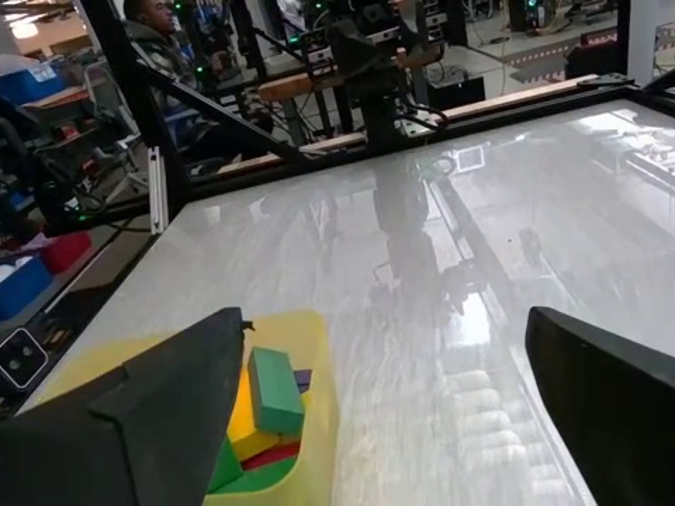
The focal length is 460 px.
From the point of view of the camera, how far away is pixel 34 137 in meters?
0.787

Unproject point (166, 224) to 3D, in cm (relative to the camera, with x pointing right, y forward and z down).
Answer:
(-27.0, 72.9, -4.6)

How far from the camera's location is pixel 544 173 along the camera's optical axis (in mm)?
548

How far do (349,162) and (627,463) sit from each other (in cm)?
71.2

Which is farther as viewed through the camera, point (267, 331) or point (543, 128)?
point (543, 128)

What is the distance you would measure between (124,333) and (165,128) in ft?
1.344

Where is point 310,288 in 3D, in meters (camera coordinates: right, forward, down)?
(-0.027, 0.461, 0.036)

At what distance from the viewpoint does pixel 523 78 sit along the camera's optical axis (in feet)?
10.571

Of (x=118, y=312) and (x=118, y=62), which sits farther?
(x=118, y=62)

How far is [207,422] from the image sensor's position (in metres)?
0.086

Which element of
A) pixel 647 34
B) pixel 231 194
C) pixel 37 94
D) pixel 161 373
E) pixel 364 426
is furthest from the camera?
pixel 37 94

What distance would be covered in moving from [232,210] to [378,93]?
0.933ft

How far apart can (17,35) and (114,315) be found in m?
4.386

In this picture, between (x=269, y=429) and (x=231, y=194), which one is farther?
(x=231, y=194)

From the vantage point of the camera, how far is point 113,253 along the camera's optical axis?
689 mm

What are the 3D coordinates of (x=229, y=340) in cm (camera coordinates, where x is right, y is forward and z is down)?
(-2.2, 9.6, 1.8)

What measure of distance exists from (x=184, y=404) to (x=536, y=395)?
0.863 feet

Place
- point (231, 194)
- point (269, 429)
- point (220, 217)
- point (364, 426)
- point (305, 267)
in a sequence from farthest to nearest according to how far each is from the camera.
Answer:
point (231, 194), point (220, 217), point (305, 267), point (364, 426), point (269, 429)

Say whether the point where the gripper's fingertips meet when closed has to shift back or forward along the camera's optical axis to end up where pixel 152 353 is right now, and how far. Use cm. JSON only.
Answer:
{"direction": "back", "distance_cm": 2.8}

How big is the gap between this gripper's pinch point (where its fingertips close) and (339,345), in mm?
272

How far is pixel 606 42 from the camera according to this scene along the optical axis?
107.82 inches

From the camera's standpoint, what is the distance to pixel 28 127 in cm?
77.6

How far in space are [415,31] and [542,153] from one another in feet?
0.752

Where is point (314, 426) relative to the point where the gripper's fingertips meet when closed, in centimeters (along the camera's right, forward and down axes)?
(-2.2, 12.5, 6.9)

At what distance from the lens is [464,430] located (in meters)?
0.276

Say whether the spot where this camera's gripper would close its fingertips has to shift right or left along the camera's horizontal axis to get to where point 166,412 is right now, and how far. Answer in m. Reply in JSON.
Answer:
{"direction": "left", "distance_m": 0.037}

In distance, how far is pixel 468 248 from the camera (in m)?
0.449
